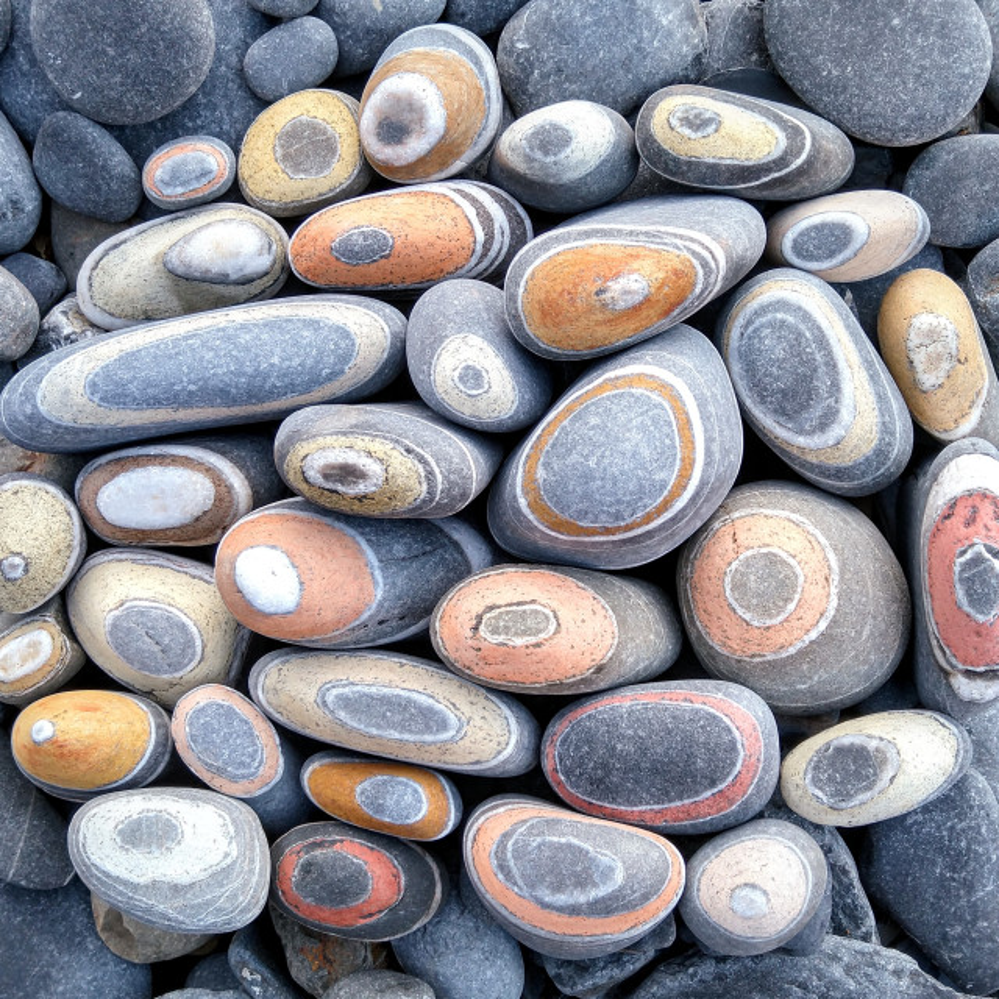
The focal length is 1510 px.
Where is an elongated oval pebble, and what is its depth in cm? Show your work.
Pixel: (397, 709)
Edges: (250, 675), (534, 743)
Span in pixels = √((534 - 250)² + (743 - 675)²) = 292 px
Actual span ≈ 8.3 cm
Depth = focal length × actual span / span in pixels = 1510 × 8.3 / 292 = 42.9 cm
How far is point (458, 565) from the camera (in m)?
0.445
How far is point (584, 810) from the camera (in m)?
0.431
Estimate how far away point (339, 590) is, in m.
0.424
